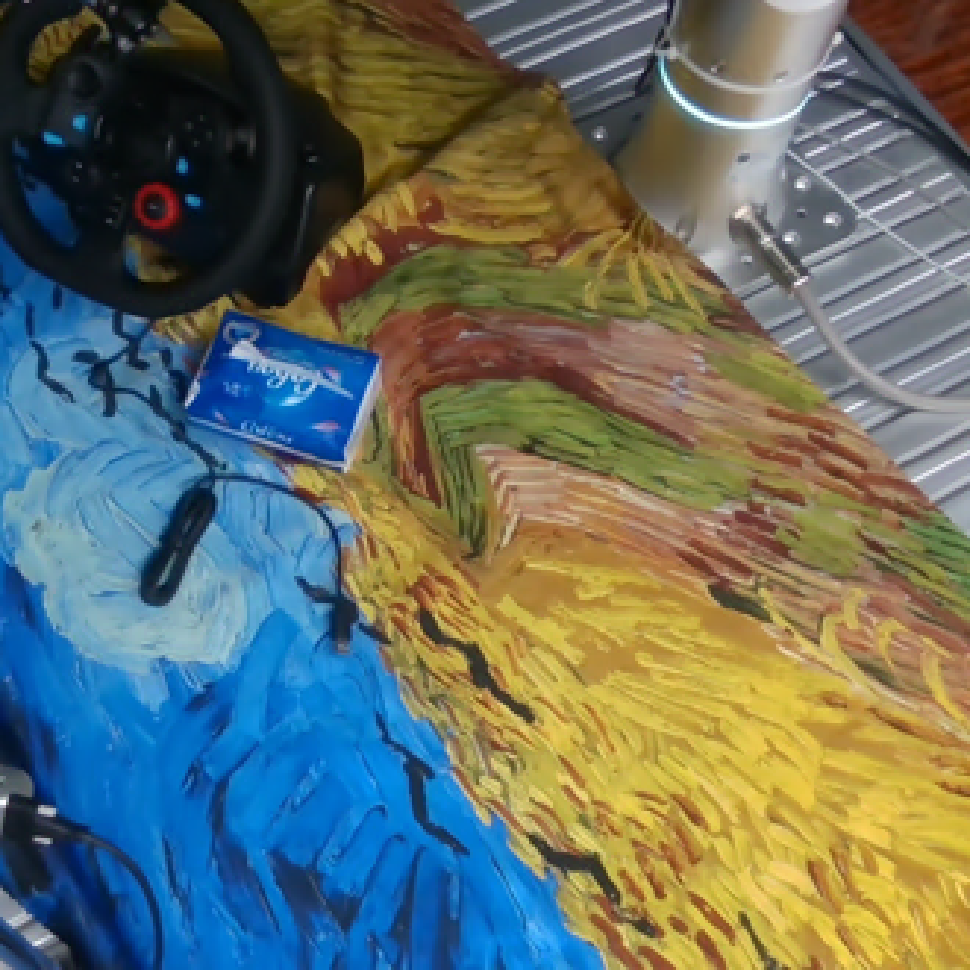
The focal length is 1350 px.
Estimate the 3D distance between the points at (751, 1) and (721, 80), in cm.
8.2
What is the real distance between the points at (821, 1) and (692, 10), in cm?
9.8
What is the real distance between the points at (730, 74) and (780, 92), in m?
0.045
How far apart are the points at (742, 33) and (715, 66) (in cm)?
4.1
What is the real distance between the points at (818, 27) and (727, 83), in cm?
7.8
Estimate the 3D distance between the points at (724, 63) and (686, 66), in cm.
3.9
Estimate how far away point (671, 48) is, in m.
1.069
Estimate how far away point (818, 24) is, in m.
0.986
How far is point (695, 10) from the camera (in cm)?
101.5
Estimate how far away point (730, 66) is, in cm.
102.2
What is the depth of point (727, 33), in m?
1.000
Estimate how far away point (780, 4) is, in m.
0.960
